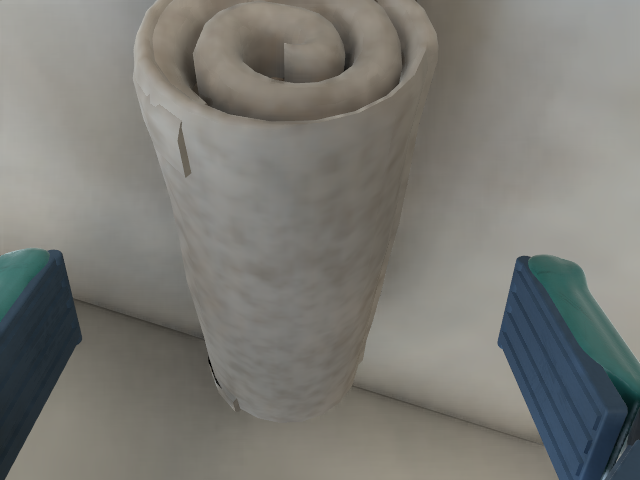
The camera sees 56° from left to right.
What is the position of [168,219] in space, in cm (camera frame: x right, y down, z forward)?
(-4.4, -0.6, 17.7)

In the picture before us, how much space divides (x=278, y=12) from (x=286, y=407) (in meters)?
0.114

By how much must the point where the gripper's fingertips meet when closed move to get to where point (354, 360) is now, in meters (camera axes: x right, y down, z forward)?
(0.016, 0.023, 0.040)

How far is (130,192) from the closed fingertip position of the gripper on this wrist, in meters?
0.061

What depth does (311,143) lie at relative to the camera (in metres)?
0.087

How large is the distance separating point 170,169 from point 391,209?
43mm

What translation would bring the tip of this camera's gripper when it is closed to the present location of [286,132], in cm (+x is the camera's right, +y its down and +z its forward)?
(0.2, -2.8, -5.0)

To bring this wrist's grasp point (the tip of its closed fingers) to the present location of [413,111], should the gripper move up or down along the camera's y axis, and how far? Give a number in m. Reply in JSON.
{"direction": "up", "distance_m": 0.033}

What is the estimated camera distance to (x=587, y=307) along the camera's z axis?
0.114 meters

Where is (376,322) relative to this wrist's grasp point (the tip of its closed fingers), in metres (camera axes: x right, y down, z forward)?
(0.028, 0.019, 0.097)

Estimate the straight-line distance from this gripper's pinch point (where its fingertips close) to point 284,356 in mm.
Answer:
20

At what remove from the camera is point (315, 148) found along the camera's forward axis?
8.8 cm

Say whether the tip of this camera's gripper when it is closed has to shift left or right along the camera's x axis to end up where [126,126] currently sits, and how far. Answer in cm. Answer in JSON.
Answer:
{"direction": "left", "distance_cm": 4.1}

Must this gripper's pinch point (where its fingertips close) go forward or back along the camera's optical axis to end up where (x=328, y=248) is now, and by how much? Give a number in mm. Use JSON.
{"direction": "back", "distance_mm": 24}

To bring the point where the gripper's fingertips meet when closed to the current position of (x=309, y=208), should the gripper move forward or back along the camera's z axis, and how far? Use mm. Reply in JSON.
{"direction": "back", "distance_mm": 36}

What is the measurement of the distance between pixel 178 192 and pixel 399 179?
4.1 centimetres

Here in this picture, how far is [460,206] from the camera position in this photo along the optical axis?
17.3 centimetres

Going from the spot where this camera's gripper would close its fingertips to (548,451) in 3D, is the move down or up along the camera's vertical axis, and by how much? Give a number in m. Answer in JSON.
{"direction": "down", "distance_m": 0.027}

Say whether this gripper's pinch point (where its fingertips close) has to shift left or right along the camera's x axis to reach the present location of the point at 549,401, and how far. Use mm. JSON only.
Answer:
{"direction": "right", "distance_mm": 49}

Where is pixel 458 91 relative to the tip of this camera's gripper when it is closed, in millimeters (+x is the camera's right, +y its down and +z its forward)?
(38, -46, 3)
